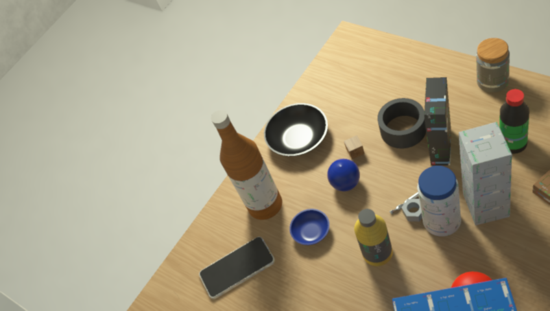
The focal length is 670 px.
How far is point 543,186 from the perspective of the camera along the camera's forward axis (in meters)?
1.239

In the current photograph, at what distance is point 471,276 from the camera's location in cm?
113.4

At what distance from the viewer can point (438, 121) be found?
1.240 metres

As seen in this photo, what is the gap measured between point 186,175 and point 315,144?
3.502 feet

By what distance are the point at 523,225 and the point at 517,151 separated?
0.535 feet

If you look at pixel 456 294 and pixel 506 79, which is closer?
pixel 456 294

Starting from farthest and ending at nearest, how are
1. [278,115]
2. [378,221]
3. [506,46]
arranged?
1. [278,115]
2. [506,46]
3. [378,221]

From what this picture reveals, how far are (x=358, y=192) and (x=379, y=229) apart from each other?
193 mm

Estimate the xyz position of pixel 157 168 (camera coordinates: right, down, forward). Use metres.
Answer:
(-0.437, 0.047, 2.492)

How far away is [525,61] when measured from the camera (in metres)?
2.337

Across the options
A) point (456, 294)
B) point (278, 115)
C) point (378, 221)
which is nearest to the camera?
point (456, 294)

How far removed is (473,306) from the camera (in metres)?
0.970

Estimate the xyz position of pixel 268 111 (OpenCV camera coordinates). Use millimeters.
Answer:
(-23, -164, 2509)

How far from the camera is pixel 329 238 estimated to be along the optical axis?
1326 millimetres

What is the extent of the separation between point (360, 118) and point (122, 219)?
3.972 feet

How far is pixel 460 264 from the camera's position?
1.226 metres

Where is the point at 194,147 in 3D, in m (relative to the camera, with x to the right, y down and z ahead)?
(-0.301, -0.030, 2.503)

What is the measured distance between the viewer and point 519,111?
1236 mm

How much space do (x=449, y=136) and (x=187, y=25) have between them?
1.810 metres

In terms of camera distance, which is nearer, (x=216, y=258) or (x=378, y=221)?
(x=378, y=221)

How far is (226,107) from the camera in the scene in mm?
2577

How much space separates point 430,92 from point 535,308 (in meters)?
0.422

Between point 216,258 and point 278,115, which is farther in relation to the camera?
point 278,115
